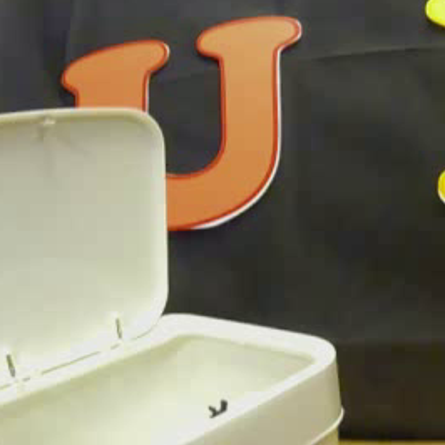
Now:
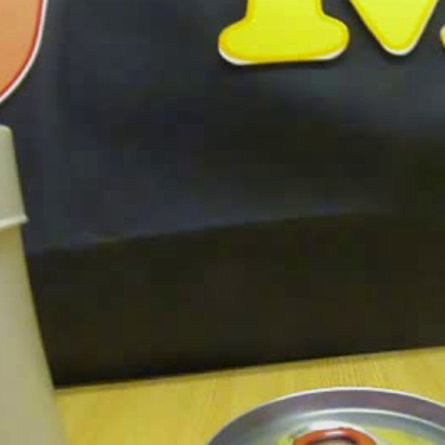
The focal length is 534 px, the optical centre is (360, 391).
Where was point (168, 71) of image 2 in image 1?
[394, 203]
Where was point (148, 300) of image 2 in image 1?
[366, 386]
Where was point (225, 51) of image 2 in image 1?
[443, 194]
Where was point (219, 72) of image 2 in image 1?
[439, 211]
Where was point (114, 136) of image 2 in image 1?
[351, 256]
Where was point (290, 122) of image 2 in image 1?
out of view
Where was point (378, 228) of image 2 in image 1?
out of view
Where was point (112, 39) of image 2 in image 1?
[348, 166]
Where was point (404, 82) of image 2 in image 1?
out of view
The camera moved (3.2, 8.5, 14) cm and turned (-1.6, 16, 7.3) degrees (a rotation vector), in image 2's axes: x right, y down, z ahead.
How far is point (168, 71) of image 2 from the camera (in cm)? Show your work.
Same point in image 1: (394, 203)
Lens distortion: too large to triangulate
Depth ≈ 36.2 cm
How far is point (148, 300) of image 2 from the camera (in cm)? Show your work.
Same point in image 1: (366, 386)
Lens distortion: too large to triangulate
Depth ≈ 47.6 cm
